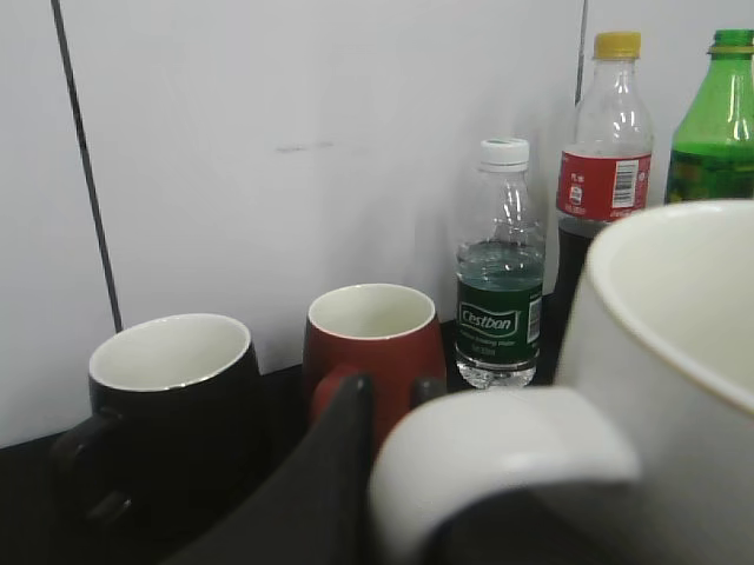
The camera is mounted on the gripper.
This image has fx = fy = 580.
1. Which object is smaller, the black mug at pixel (163, 452) or the green label at pixel (498, 323), in terms of real physical size?
The green label.
2. To place the cup at pixel (370, 346) at the black mug at pixel (163, 452), which direction across the image would it travel, left or right?
Left.
3. With the green label at pixel (498, 323) as the reference, is the black mug at pixel (163, 452) down or up on screen?
Down.
